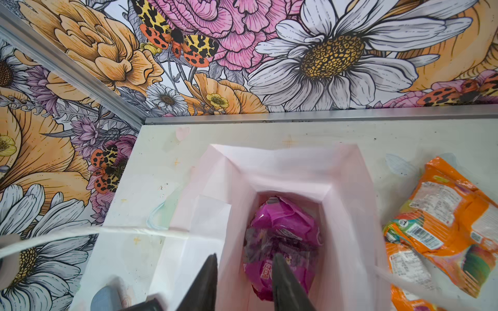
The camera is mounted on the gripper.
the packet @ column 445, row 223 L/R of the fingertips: right
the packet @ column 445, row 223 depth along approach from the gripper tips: 0.116 m
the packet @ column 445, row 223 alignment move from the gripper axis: 0.280 m to the right and 0.087 m down
